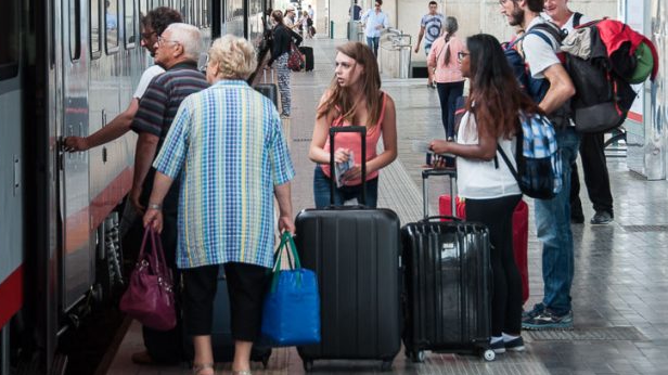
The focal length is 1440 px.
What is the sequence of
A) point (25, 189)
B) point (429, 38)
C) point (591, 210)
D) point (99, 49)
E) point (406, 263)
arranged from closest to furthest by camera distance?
point (25, 189), point (406, 263), point (99, 49), point (591, 210), point (429, 38)

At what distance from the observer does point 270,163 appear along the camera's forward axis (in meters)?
6.74

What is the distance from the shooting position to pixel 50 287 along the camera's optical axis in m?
6.42

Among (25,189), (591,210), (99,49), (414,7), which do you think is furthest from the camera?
(414,7)

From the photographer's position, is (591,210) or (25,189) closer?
(25,189)

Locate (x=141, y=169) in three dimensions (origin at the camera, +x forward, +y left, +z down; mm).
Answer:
(7256, 972, -90)

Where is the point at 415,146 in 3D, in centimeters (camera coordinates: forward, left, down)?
(738, -42, -21)

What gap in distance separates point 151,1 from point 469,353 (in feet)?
18.1

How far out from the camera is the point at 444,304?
24.2ft

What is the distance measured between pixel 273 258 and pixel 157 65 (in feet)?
5.94

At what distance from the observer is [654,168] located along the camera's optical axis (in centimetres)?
1540

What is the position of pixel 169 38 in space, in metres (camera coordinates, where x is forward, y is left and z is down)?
(7.32, 0.84, -0.76)

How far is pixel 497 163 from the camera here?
290 inches

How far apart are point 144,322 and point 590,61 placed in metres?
3.58

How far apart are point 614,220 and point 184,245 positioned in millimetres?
6603

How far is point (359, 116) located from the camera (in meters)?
7.94

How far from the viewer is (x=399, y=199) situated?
13508 millimetres

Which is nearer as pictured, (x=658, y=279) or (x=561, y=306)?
(x=561, y=306)

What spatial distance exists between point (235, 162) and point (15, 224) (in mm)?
1097

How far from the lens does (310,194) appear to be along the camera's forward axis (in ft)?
46.3

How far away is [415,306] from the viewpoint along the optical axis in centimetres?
738

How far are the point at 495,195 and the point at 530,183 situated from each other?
202mm
